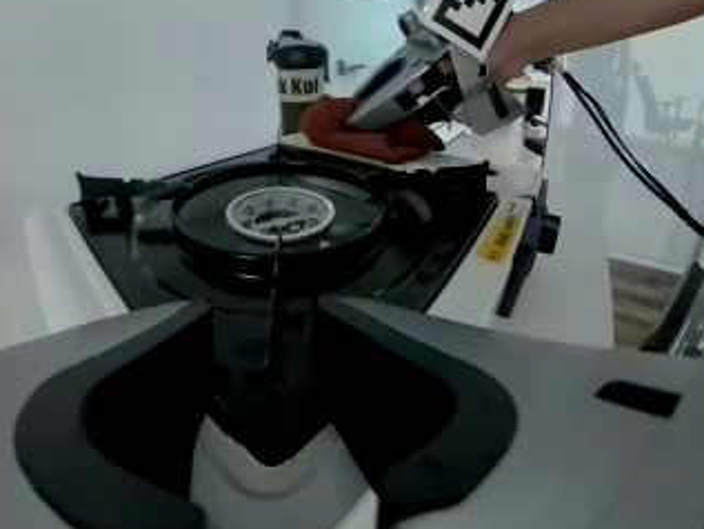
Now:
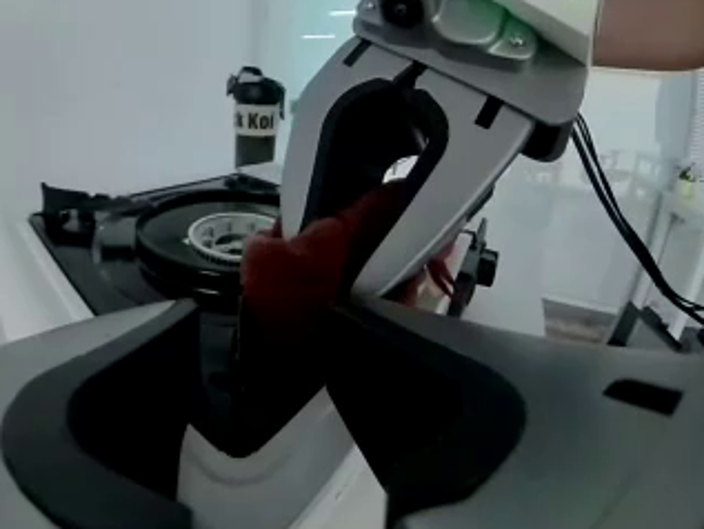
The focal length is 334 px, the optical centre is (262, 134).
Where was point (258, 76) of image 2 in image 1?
[299, 40]
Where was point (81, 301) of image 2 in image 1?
[114, 292]
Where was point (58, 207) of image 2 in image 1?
[96, 195]
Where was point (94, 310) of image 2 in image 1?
[127, 301]
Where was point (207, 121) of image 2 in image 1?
[252, 89]
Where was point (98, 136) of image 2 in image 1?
[145, 114]
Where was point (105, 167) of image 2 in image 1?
[154, 144]
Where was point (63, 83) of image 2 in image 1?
[104, 66]
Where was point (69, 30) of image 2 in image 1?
[104, 13]
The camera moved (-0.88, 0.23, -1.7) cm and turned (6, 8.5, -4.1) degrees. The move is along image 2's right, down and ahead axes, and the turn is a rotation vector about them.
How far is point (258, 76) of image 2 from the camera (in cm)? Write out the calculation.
In image 1: (299, 40)
Lens distortion: small
Without the rotation = (299, 40) rotated by (-6, -8.5, 4.1) degrees = (254, 78)
Shift in x = 254 − 258 = -4 px, too small to triangulate
Depth ≈ 57.0 cm
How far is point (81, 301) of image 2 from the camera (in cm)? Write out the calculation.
In image 1: (114, 292)
Lens distortion: too large to triangulate
Depth ≈ 13.3 cm
